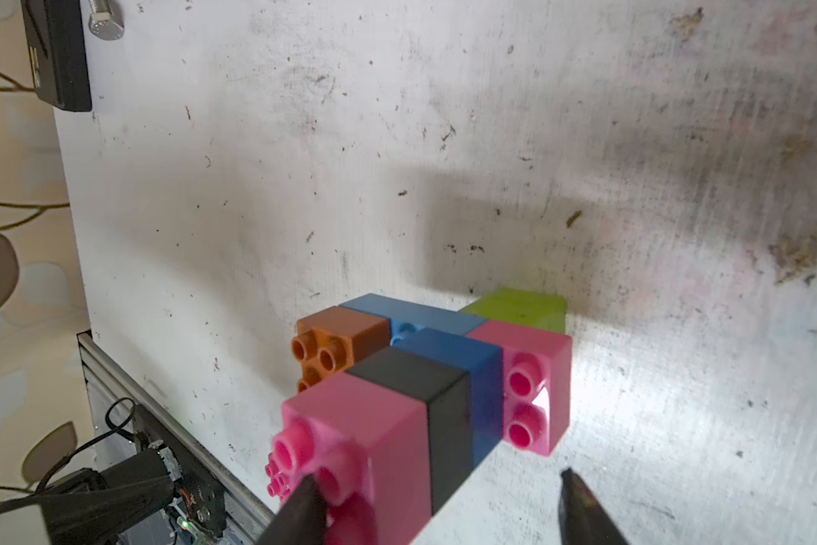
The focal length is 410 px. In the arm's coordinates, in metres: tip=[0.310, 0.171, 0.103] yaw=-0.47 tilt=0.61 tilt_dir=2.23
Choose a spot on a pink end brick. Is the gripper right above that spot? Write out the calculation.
Pink end brick: pixel (535, 359)
Spot straight below the gripper: (525, 405)
Offset right in the image ≈ 0.002 m
Offset up in the image ≈ 0.014 m
Image right, in the arm's axes = (cos(yaw), sin(yaw)) = (cos(-0.47), sin(-0.47)) = (0.892, -0.453)
Image up, in the arm's axes = (-sin(yaw), cos(yaw)) = (0.453, 0.892)
Move = offset right × image right + offset up × image up = 0.002 × (0.892, -0.453) + 0.014 × (0.453, 0.892) = (0.008, 0.012) m
New position = tip + move = (0.310, 0.171) + (0.008, 0.012) = (0.318, 0.183) m
Distance to move = √(0.008² + 0.012²) = 0.014 m
Lined up (within 0.02 m)? 0.014 < 0.02, so yes
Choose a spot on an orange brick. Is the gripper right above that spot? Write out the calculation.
Orange brick: pixel (338, 337)
Spot straight below the gripper: (525, 405)
Offset right in the image ≈ -0.067 m
Offset up in the image ≈ 0.013 m
Image right, in the arm's axes = (cos(yaw), sin(yaw)) = (cos(-0.47), sin(-0.47)) = (0.892, -0.453)
Image up, in the arm's axes = (-sin(yaw), cos(yaw)) = (0.453, 0.892)
Move = offset right × image right + offset up × image up = -0.067 × (0.892, -0.453) + 0.013 × (0.453, 0.892) = (-0.054, 0.042) m
New position = tip + move = (0.310, 0.171) + (-0.054, 0.042) = (0.256, 0.213) m
Distance to move = √((-0.054)² + 0.042²) = 0.068 m
Lined up (within 0.02 m)? 0.068 ≥ 0.02, so no
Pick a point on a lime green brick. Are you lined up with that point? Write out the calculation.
Lime green brick: pixel (510, 306)
Spot straight below the gripper: (525, 405)
Offset right in the image ≈ -0.023 m
Offset up in the image ≈ 0.017 m
Image right, in the arm's axes = (cos(yaw), sin(yaw)) = (cos(-0.47), sin(-0.47)) = (0.892, -0.453)
Image up, in the arm's axes = (-sin(yaw), cos(yaw)) = (0.453, 0.892)
Move = offset right × image right + offset up × image up = -0.023 × (0.892, -0.453) + 0.017 × (0.453, 0.892) = (-0.013, 0.026) m
New position = tip + move = (0.310, 0.171) + (-0.013, 0.026) = (0.297, 0.197) m
Distance to move = √((-0.013)² + 0.026²) = 0.029 m
Lined up (within 0.02 m)? 0.029 ≥ 0.02, so no
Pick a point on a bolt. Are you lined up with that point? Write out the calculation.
Bolt: pixel (104, 23)
Spot straight below the gripper: (525, 405)
Offset right in the image ≈ -0.400 m
Offset up in the image ≈ 0.178 m
Image right, in the arm's axes = (cos(yaw), sin(yaw)) = (cos(-0.47), sin(-0.47)) = (0.892, -0.453)
Image up, in the arm's axes = (-sin(yaw), cos(yaw)) = (0.453, 0.892)
Move = offset right × image right + offset up × image up = -0.400 × (0.892, -0.453) + 0.178 × (0.453, 0.892) = (-0.276, 0.340) m
New position = tip + move = (0.310, 0.171) + (-0.276, 0.340) = (0.034, 0.511) m
Distance to move = √((-0.276)² + 0.340²) = 0.438 m
Lined up (within 0.02 m)? 0.438 ≥ 0.02, so no
